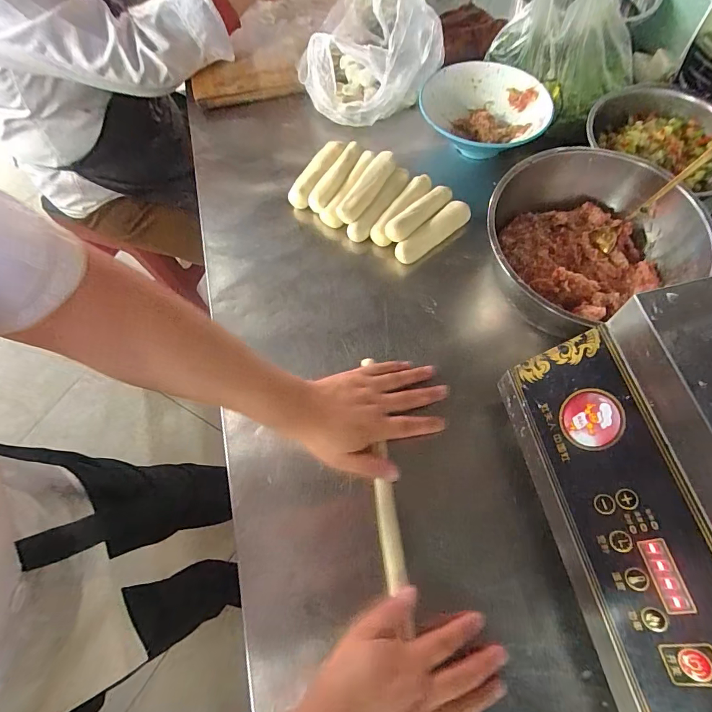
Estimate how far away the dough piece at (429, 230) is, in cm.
54.2
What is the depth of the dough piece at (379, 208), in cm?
55.4
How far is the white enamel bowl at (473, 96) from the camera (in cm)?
59.4
